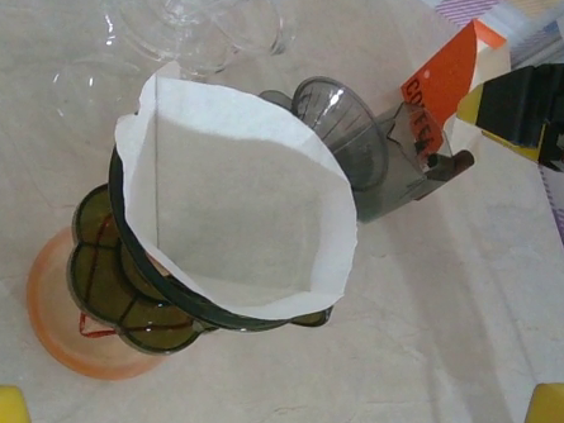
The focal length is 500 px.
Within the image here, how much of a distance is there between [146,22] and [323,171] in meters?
0.290

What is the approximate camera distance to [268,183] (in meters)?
0.228

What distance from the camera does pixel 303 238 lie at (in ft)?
0.748

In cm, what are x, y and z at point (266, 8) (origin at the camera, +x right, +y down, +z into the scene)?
(-1.7, -22.4, 55.3)

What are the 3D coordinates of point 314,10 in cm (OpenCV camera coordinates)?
(4.0, -24.4, 61.0)

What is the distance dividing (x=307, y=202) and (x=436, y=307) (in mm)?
359

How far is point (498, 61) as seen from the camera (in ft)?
1.889

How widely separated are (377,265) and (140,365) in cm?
26.6

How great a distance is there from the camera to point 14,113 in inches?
13.07

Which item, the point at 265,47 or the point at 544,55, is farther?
the point at 544,55

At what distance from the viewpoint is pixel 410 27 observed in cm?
75.5

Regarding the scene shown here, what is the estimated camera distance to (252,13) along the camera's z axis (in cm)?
53.2

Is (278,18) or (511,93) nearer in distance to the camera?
(511,93)

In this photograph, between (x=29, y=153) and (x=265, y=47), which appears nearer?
(x=29, y=153)

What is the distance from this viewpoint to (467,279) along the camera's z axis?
59.3 cm

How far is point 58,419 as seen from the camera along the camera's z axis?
0.279 m

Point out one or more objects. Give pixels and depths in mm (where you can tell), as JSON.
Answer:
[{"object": "coffee filter", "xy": [241, 209], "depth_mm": 236}, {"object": "dripper", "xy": [148, 298]}, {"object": "orange saucer", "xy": [65, 323], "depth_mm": 294}, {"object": "clear glass stand", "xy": [193, 18]}]

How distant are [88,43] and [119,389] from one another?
262 millimetres
